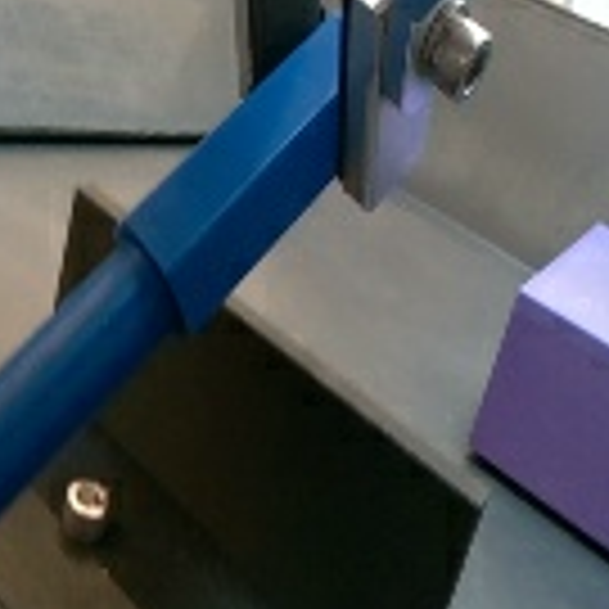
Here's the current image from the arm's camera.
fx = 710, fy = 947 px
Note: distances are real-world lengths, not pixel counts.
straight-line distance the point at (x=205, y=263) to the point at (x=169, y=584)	6.3cm
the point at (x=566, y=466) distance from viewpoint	25.2cm
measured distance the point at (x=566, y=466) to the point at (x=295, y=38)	16.4cm
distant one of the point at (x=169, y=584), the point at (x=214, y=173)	the point at (x=169, y=584)
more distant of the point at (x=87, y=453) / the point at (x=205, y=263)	the point at (x=87, y=453)
